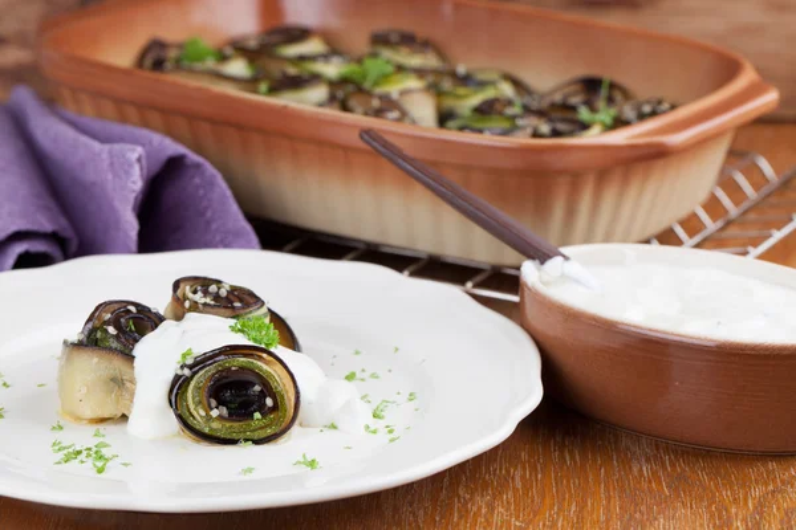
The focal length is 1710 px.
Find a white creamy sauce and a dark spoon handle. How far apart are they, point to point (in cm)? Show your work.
White creamy sauce: at (212, 337), depth ~ 58.9 cm
Dark spoon handle: at (463, 200), depth ~ 66.7 cm
Difference across the image ~ 10.2 cm
Depth difference = 66.7 - 58.9 = 7.8 cm
Distance = sqrt(difference across the image**2 + depth difference**2) = sqrt(10.2**2 + 7.8**2) = 12.8 cm
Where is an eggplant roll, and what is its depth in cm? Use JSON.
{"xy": [224, 304], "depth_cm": 61.9}
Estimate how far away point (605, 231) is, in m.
0.750
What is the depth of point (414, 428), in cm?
59.0
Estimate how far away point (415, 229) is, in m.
0.757
